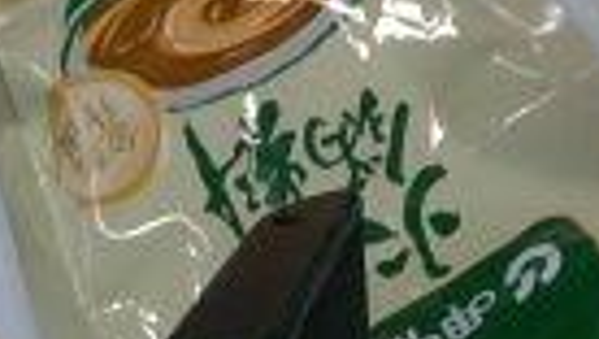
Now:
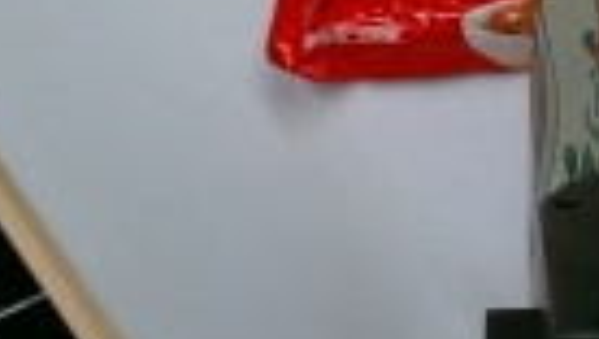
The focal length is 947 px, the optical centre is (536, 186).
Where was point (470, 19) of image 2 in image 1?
out of view
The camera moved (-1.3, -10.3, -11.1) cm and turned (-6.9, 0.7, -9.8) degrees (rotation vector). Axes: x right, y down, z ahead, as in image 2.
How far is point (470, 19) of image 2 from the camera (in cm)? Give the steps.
In image 1: out of view, so can't triangulate
Estimated depth: about 33.5 cm
